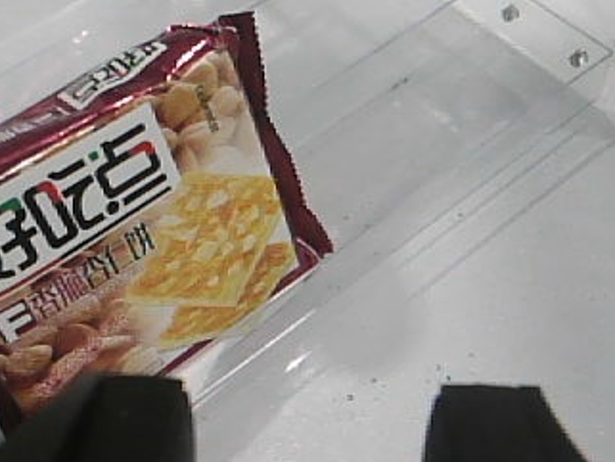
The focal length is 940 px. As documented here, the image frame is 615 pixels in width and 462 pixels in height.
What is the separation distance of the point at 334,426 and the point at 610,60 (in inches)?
9.73

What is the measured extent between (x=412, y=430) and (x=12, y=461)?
290 mm

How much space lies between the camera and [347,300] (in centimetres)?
40.6

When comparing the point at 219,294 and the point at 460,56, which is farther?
the point at 460,56

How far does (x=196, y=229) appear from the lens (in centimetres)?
34.1

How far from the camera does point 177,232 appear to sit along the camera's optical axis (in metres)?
0.337

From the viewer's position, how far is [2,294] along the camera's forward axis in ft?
0.993

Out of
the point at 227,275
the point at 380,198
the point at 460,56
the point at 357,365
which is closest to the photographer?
the point at 227,275

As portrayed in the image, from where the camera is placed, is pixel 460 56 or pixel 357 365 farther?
pixel 460 56

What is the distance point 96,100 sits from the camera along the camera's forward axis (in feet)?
1.013

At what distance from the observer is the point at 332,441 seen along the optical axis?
36.8 cm

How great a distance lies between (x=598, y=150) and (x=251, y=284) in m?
0.189

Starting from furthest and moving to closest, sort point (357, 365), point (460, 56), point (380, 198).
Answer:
point (460, 56) → point (380, 198) → point (357, 365)

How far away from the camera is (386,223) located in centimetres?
43.0

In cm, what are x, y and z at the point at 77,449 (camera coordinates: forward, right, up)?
(10.0, -2.4, -2.3)

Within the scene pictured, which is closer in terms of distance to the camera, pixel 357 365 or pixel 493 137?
pixel 357 365

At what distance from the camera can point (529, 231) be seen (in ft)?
1.392

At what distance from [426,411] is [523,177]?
13.1cm

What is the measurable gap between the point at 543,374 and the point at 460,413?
287 millimetres

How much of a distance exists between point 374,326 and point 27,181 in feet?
0.543

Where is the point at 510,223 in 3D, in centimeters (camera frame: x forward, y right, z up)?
(42.7, 9.3, 0.3)

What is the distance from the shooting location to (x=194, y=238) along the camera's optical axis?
342mm

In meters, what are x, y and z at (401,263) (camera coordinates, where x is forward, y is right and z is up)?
(0.416, 0.042, -0.014)
